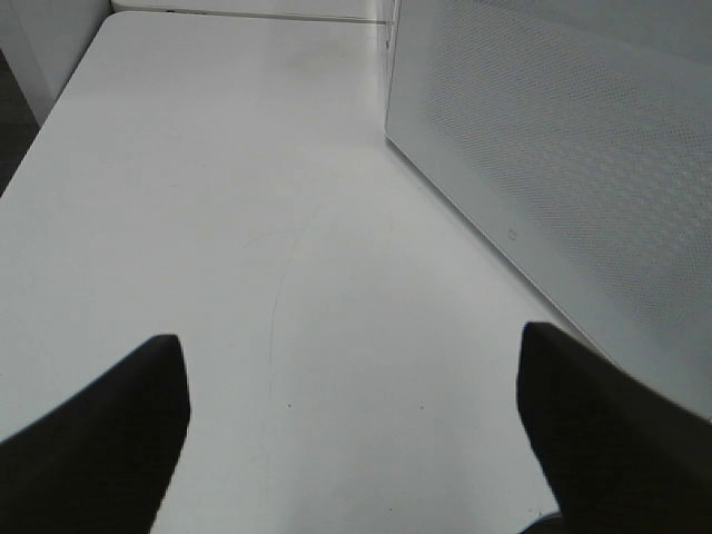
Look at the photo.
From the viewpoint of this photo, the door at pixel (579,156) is three hundred fifty-four millimetres away.
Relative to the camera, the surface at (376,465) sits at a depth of three hundred forty-one millimetres.
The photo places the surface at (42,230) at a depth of four hundred sixty-three millimetres.
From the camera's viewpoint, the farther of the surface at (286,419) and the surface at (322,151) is the surface at (322,151).
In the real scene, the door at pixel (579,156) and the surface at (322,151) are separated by two hundred fifty-nine millimetres, point to point.
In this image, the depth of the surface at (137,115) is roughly five hundred seventy-five millimetres.
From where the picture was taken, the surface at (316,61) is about six hundred forty-nine millimetres away.
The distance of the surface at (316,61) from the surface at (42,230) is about three hundred fifty millimetres.
